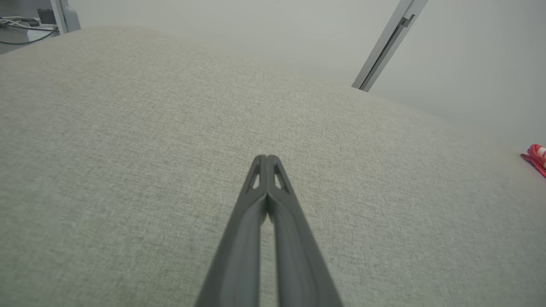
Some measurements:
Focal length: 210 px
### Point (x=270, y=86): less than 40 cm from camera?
yes

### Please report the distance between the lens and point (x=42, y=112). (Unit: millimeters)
173 mm

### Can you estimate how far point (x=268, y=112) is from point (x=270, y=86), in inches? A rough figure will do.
3 in

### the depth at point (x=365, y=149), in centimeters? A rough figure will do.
24 cm

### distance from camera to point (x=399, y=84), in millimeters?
695 mm

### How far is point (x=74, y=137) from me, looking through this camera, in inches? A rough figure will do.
6 in

